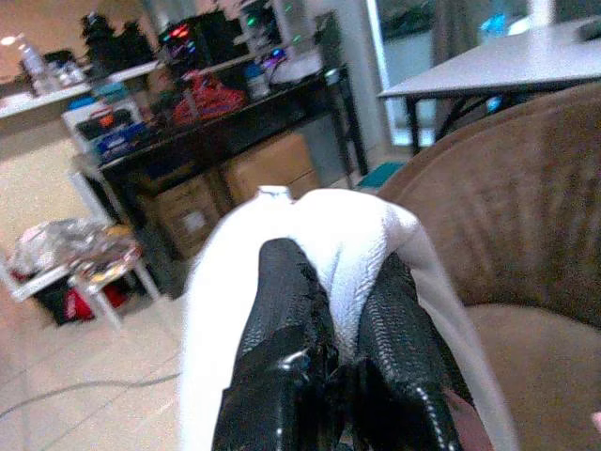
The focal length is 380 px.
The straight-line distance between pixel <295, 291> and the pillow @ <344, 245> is 1.3 cm.
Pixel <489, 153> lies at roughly 67.5 cm from the camera.
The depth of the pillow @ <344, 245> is 7.2 cm.
